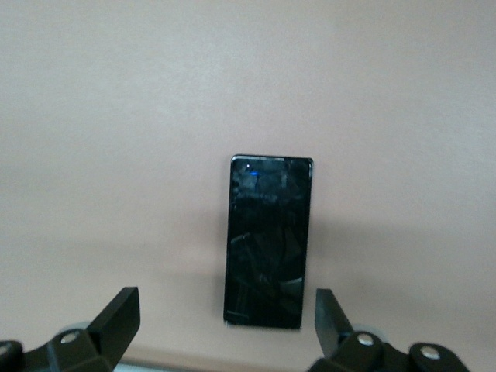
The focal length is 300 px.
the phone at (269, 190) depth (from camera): 24.9 cm
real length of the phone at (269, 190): 14.9 cm
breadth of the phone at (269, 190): 6.7 cm
